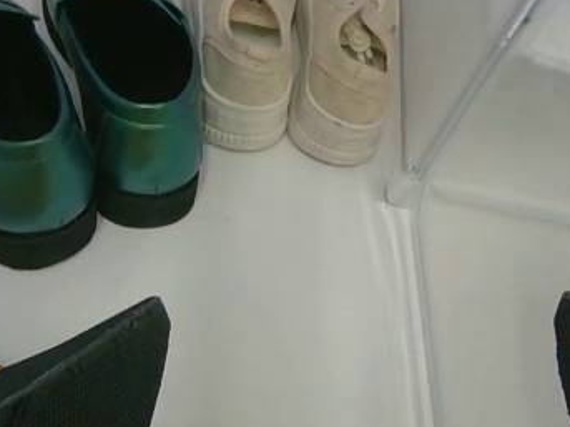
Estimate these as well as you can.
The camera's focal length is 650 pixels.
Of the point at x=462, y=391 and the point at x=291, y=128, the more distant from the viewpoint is the point at x=291, y=128.
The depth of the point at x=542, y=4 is 38.2 centimetres.
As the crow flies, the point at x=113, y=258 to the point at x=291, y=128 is 17.7 centimetres.
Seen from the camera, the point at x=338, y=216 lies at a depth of 50.8 centimetres.
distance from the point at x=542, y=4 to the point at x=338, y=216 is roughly 21.5 centimetres
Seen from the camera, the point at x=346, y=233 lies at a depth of 50.1 centimetres.
